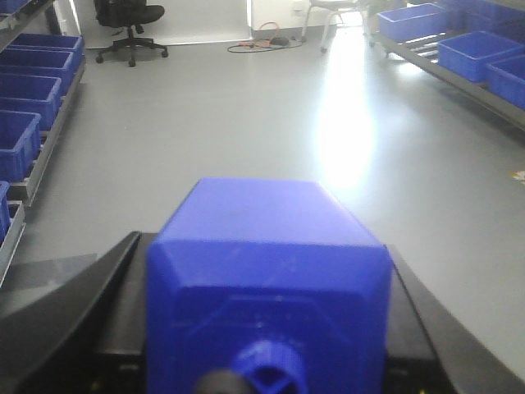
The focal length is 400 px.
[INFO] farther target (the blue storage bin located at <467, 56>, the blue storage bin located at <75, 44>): The blue storage bin located at <75, 44>.
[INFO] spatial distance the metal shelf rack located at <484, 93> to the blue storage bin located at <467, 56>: 254 millimetres.
